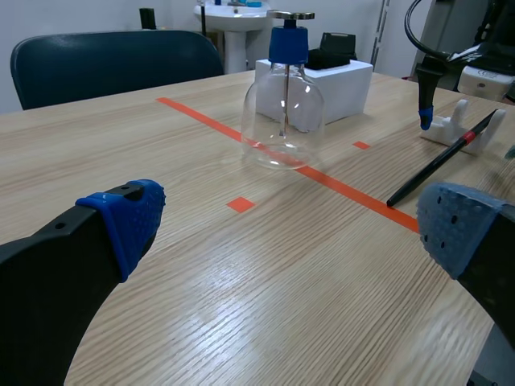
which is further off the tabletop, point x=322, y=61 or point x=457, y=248 Point x=457, y=248
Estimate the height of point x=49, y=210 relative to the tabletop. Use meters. Approx. 0.00 m
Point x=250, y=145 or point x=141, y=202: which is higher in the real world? Point x=141, y=202
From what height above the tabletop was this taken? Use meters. Approx. 0.17 m
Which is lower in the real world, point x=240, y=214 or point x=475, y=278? Point x=240, y=214
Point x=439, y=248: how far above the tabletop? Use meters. Approx. 0.11 m
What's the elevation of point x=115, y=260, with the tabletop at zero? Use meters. Approx. 0.11 m
